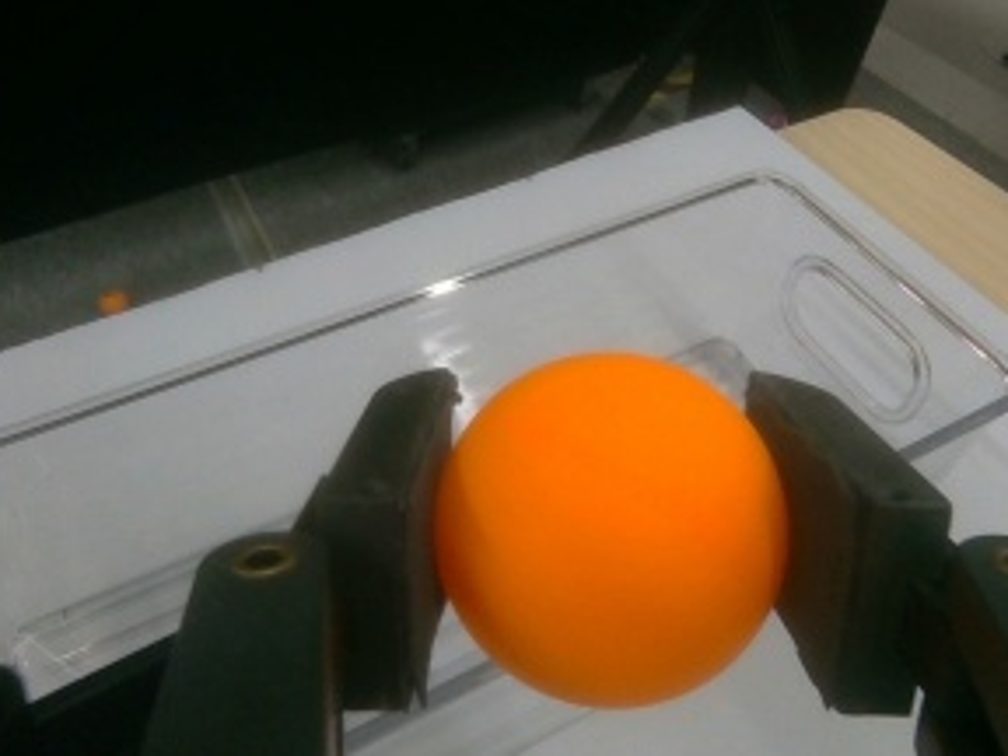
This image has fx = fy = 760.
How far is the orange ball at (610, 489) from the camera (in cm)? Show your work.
True size ~ 3.7 cm
Edge pixels: (610, 355), (610, 705)
Size in the image = 705 - 355 = 350 px
Distance = focal length * true size / size in the image = 760 * 3.7 / 350 = 8.0 cm
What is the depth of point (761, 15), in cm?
127.1
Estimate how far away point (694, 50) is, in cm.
140.6
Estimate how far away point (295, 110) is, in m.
1.220
